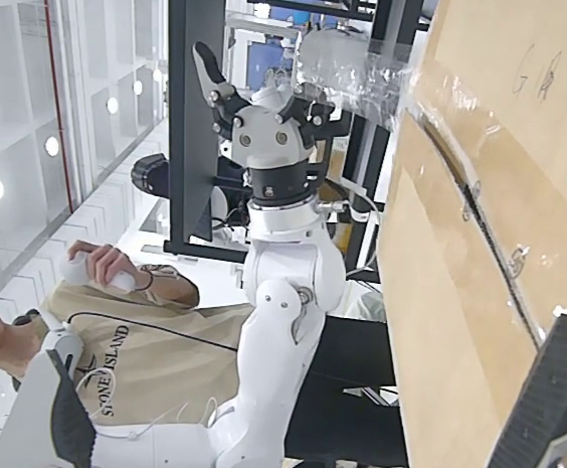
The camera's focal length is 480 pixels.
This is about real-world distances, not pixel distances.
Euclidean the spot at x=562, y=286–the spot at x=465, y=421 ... 7.1 centimetres
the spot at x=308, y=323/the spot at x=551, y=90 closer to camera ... the spot at x=551, y=90
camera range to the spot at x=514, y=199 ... 16.0 centimetres
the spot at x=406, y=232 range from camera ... 29.3 centimetres
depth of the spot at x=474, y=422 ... 15.9 centimetres
